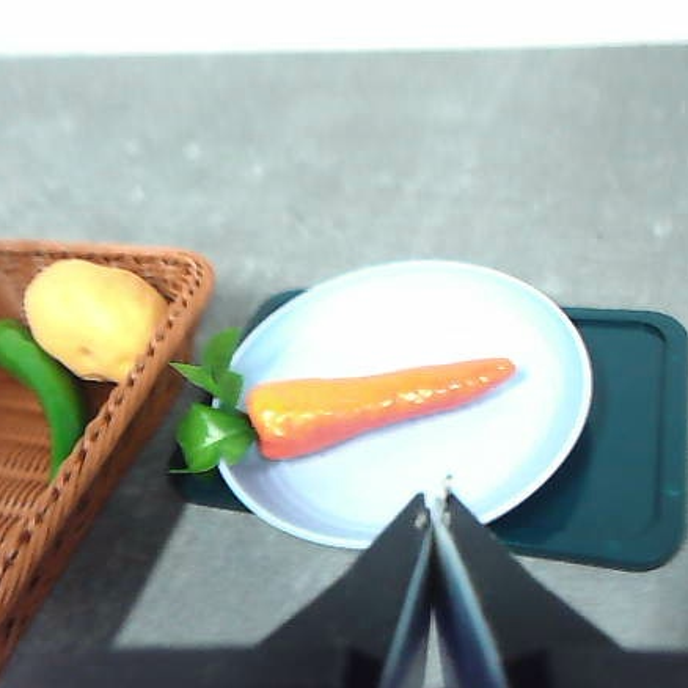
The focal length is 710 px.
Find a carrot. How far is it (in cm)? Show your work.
Position in the image: (300, 417)
Endpoints: (253, 424), (502, 382)
Size in pixels = √((502 − 253)² + (424 − 382)²) = 253 px
True size ≈ 12.9 cm
Depth = focal length × true size / size in pixels = 710 × 12.9 / 253 = 36.2 cm
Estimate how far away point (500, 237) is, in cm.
49.2
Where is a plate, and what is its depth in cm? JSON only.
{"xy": [395, 314], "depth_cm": 43.0}
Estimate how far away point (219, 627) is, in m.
0.325
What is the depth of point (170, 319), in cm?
37.5
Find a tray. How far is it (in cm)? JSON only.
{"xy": [611, 509], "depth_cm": 33.2}
